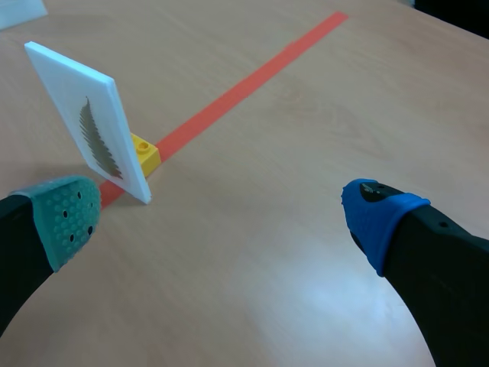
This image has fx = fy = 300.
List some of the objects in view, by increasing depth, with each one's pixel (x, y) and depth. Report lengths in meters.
black object: [440, 271]; 0.070 m
black object: [24, 265]; 0.083 m
white plastic object: [87, 100]; 0.175 m
yellow toy block: [148, 156]; 0.243 m
red tape strip: [170, 144]; 0.273 m

